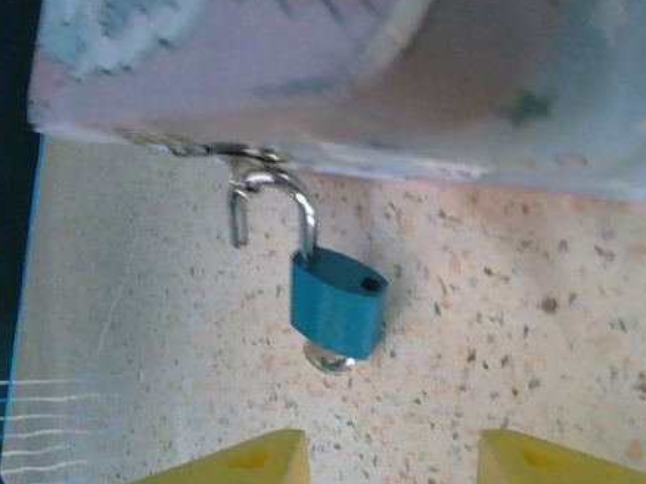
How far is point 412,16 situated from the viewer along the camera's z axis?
1.87 inches

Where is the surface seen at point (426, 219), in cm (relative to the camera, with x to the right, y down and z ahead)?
(2.6, -0.6, 14.4)

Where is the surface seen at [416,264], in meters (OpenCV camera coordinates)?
(0.024, 0.006, 0.145)

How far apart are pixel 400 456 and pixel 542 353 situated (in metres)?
0.049

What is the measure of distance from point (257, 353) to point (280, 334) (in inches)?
0.65

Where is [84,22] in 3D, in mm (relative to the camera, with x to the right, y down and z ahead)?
(-53, -50, 136)

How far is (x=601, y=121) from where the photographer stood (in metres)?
0.069

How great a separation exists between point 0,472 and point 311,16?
62.4cm

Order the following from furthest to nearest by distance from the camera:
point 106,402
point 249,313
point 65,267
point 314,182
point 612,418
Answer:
1. point 65,267
2. point 106,402
3. point 249,313
4. point 314,182
5. point 612,418

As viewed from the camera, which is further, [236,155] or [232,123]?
[236,155]

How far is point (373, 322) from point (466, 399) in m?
0.029

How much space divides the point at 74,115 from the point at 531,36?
0.110m

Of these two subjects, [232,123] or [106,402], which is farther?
[106,402]

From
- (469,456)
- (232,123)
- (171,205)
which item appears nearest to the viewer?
(232,123)

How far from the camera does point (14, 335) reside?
642 millimetres

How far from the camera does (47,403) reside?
17.48 inches

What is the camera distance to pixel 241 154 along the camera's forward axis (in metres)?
0.126

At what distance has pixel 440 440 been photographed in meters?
0.132

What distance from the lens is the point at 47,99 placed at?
161 mm

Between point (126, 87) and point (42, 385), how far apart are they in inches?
16.72

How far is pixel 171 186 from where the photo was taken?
0.956 feet

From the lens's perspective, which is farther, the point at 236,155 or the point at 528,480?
the point at 236,155

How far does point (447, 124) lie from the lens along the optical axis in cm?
6.2
